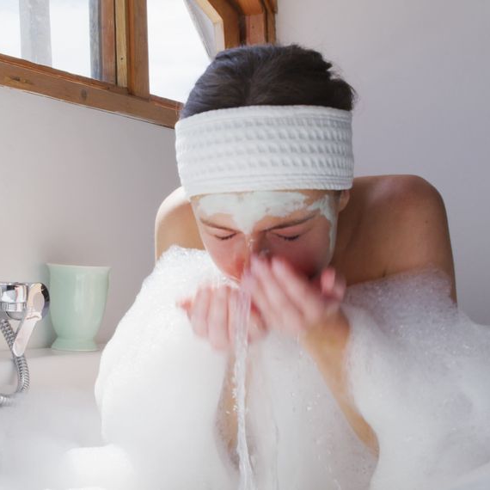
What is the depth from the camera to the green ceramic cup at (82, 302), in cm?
165.8
